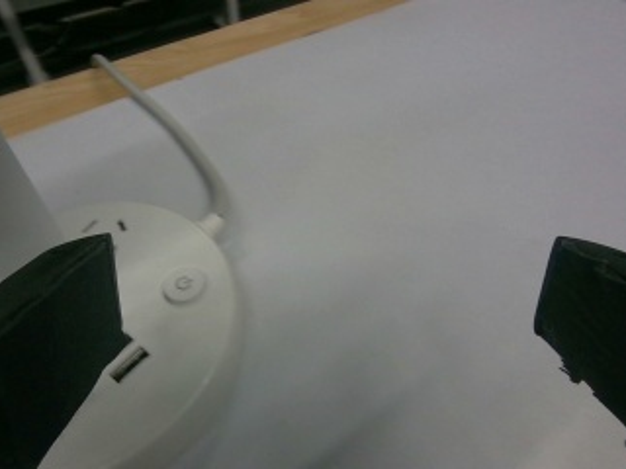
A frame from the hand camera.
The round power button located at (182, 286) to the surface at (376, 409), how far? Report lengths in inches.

3.4 in

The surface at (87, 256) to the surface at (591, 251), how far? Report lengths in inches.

3.7 in

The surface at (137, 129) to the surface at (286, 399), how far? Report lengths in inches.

7.7 in

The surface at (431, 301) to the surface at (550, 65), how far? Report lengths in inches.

9.7 in

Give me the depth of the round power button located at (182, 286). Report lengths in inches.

6.2 in

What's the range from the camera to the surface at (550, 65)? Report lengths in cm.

33.0 cm

